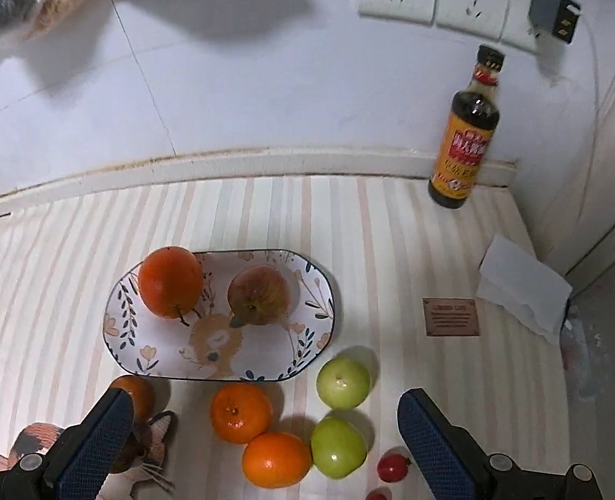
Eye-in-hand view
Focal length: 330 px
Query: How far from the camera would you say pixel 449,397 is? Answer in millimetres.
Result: ~320 millimetres
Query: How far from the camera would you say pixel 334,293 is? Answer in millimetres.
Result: ~390 millimetres
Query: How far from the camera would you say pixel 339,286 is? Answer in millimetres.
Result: ~395 millimetres
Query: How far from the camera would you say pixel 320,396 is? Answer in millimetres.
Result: ~297 millimetres
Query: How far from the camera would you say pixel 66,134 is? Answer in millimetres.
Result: ~400 millimetres
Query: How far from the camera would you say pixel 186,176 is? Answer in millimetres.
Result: ~493 millimetres
